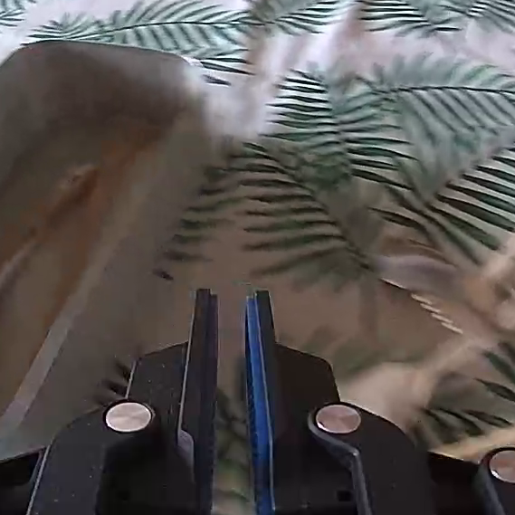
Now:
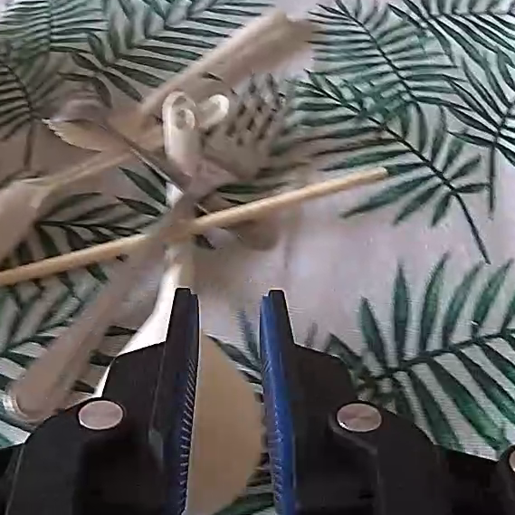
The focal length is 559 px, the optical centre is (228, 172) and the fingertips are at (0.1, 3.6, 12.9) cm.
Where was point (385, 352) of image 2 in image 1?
out of view
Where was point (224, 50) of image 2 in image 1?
out of view
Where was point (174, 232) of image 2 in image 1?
out of view
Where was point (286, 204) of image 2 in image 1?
out of view
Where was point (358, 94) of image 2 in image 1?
out of view
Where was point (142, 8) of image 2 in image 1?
[444, 135]
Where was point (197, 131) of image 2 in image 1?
out of view
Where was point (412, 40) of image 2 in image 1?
out of view
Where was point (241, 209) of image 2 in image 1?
out of view
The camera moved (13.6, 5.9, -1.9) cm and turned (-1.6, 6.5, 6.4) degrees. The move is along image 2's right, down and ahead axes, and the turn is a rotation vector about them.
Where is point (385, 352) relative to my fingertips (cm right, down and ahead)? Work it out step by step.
Match in image 1: out of view, so can't triangulate
Estimated depth: about 18.2 cm
Right of the camera: about 5.5 cm
Down from the camera: about 6.3 cm
From the fingertips = (right, down, depth) - fingertips = (5.5, 6.3, 18.2) - (0.1, 3.6, 12.9) = (5.4, 2.7, 5.3) cm
Between the fingers? no
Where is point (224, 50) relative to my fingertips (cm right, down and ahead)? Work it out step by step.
Match in image 1: out of view, so can't triangulate
Estimated depth: about 28.5 cm
Right of the camera = (x - centre x) * depth / focal length = (224 - 228) * 28.5 / 559 = -0.2 cm
Down from the camera = (y - centre y) * depth / focal length = (50 - 172) * 28.5 / 559 = -6.2 cm
From the fingertips = (right, down, depth) - fingertips = (-0.2, -6.2, 28.5) - (0.1, 3.6, 12.9) = (-0.3, -9.8, 15.6) cm
Between the fingers? no
